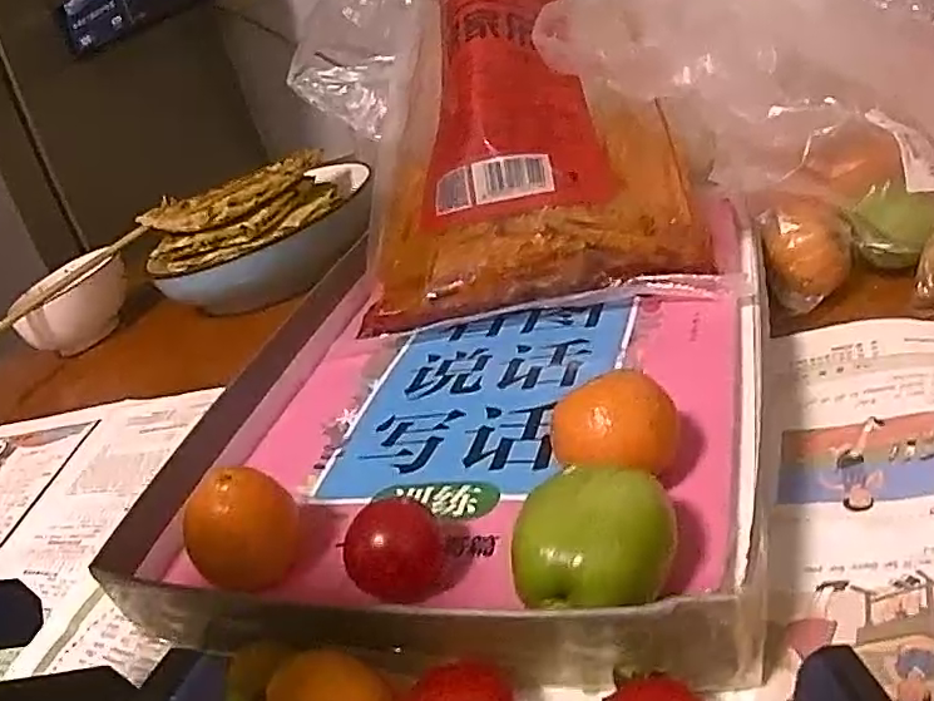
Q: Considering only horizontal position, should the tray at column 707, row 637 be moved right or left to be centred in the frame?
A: left
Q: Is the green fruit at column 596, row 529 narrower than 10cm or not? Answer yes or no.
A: yes
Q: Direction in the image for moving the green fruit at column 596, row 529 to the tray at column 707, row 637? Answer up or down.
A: down
